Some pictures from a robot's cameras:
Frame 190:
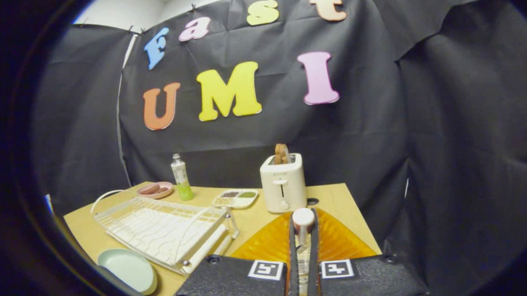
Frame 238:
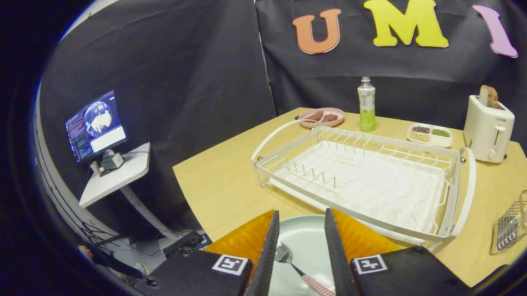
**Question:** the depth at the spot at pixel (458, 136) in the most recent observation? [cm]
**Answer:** About 36.4 cm

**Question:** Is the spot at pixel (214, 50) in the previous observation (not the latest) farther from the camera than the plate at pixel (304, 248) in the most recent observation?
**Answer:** Yep

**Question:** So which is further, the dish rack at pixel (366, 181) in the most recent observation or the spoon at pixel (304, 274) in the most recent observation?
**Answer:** The dish rack

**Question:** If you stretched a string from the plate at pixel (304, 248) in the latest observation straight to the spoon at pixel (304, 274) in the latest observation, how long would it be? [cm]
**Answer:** About 5.3 cm

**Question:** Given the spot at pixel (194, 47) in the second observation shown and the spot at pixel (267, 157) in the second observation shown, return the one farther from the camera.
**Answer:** The spot at pixel (194, 47) in the second observation shown

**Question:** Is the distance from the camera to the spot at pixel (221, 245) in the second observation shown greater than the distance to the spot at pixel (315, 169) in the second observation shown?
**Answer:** Nope

